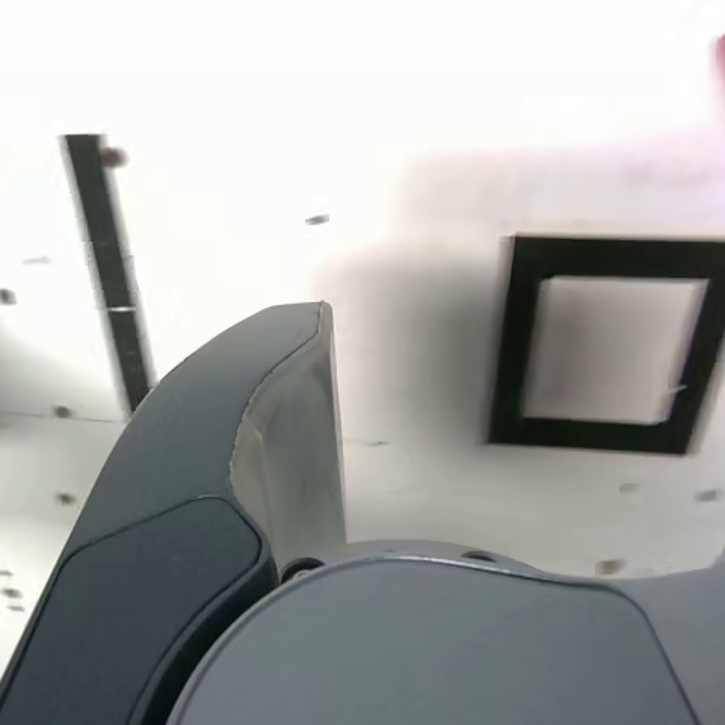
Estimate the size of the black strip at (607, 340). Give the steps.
True size ≈ 9.2 cm
Endpoints: (502, 334), (719, 348)
Size in pixels = √((719 − 502)² + (348 − 334)²) = 217 px
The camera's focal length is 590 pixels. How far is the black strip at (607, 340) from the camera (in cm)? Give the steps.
Distance from the camera = focal length × true size / size in pixels = 590 × 9.2 / 217 = 25.0 cm
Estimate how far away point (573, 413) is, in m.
0.277
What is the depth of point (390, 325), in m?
0.270
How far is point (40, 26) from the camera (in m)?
0.232
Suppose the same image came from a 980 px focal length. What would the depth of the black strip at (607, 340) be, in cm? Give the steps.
Distance from the camera = focal length × true size / size in pixels = 980 × 9.2 / 217 = 41.5 cm
